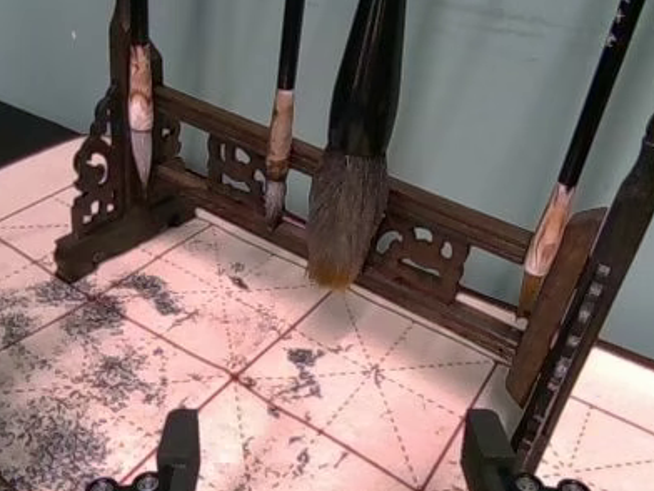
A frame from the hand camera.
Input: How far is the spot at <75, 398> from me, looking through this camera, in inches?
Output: 11 inches
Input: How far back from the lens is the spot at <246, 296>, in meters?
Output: 0.36 meters
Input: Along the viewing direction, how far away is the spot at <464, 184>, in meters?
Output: 0.37 meters
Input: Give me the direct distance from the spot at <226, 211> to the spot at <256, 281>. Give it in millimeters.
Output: 58 millimeters
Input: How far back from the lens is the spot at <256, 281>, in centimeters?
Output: 37 centimeters
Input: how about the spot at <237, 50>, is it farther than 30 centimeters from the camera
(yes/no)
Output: yes
